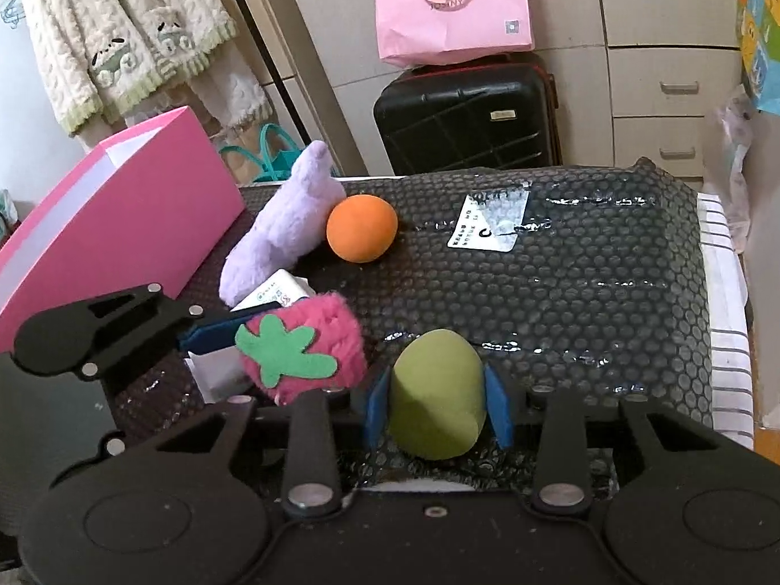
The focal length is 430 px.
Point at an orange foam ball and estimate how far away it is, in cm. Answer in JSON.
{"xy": [362, 230], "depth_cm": 23.7}
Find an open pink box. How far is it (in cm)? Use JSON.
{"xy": [128, 224], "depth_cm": 24.7}
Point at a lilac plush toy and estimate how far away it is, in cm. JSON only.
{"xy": [288, 230], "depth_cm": 22.9}
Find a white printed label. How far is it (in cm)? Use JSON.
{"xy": [490, 224], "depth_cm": 24.5}
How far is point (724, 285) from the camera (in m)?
0.19
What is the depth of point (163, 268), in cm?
28.1
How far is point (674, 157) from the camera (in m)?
0.95
